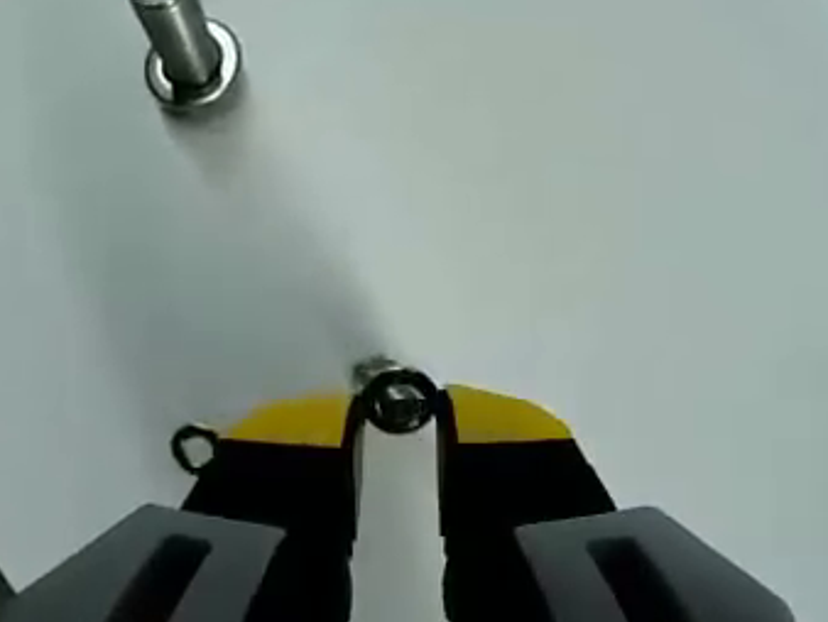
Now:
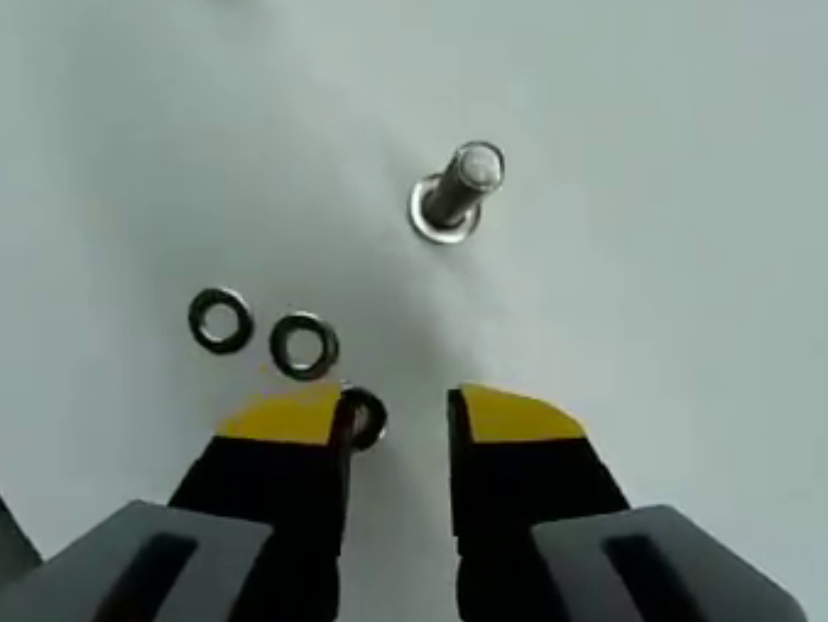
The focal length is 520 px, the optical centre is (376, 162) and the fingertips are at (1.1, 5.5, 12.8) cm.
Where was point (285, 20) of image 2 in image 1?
[277, 179]
